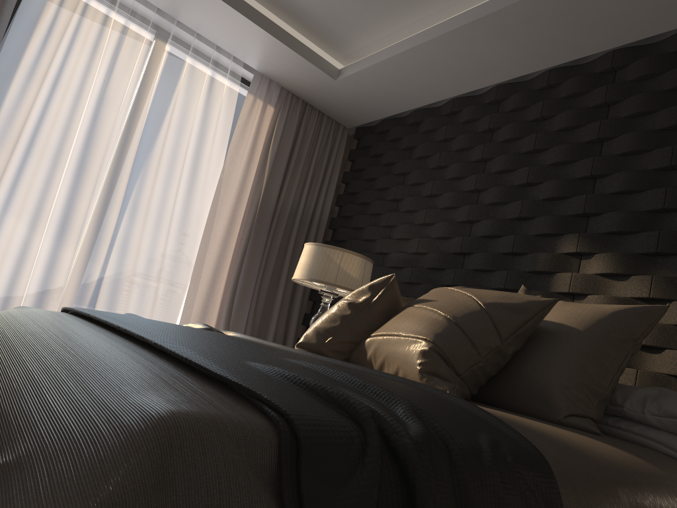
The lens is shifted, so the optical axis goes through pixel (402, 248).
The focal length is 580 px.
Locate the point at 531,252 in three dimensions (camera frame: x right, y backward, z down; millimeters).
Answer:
(672, -3020, 21)

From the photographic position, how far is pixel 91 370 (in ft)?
2.92

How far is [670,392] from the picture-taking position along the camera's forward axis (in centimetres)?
190

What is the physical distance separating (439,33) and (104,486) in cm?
310

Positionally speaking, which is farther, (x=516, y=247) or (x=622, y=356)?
(x=516, y=247)

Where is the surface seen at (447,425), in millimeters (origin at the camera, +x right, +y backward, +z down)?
(79, -1022, 312)

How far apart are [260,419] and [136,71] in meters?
3.61

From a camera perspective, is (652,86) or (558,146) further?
(558,146)

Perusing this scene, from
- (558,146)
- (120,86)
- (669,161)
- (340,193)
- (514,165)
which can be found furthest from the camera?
(340,193)

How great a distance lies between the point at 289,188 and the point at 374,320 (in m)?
2.66

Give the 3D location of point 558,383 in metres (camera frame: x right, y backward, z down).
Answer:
(0.48, -1.80, 0.42)

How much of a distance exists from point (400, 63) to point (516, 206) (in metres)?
1.24

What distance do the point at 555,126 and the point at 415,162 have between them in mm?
1183

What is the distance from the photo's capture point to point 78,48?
3.43 meters

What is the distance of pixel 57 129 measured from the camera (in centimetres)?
339

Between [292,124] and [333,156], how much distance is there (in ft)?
1.52

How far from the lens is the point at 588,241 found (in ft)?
9.05

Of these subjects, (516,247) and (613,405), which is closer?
(613,405)

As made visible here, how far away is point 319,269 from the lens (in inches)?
129

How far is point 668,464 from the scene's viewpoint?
1564 millimetres

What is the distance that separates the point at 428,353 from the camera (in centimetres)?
178

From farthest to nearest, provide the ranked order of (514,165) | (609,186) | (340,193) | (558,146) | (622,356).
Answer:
(340,193) > (514,165) > (558,146) > (609,186) > (622,356)

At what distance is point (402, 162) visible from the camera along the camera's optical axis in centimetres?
417
